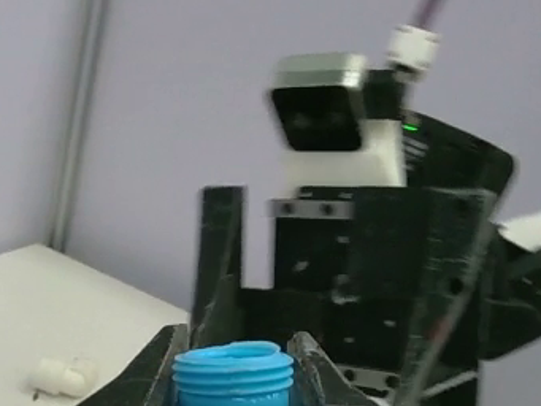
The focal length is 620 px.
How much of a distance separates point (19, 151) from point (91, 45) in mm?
200

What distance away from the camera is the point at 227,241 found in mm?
289

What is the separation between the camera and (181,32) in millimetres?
931

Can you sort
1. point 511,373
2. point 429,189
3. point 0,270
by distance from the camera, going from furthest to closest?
point 0,270
point 511,373
point 429,189

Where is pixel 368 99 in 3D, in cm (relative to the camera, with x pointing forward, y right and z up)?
(28.4, 4.3, 4.5)

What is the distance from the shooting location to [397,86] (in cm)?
29.4

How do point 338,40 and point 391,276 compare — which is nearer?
point 391,276

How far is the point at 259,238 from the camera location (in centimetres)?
93.0

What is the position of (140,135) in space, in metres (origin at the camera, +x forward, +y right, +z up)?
(0.981, -0.206, 0.105)

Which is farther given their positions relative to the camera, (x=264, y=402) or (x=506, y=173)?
(x=506, y=173)

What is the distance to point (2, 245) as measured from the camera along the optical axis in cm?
95.1

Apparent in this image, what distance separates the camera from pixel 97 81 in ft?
3.263

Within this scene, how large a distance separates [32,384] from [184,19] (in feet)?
1.828

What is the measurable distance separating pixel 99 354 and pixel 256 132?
15.04 inches

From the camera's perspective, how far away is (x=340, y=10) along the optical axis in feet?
2.765

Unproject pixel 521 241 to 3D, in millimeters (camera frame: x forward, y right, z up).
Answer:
(386, 152, -24)

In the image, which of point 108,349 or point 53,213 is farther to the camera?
point 53,213

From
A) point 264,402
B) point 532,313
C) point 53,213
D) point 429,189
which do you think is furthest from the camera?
point 53,213

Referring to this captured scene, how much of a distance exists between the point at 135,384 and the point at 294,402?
2.8 centimetres

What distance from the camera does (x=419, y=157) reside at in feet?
1.108

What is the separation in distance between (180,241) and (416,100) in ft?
1.354

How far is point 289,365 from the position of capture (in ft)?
0.349

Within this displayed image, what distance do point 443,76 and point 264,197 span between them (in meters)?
0.291
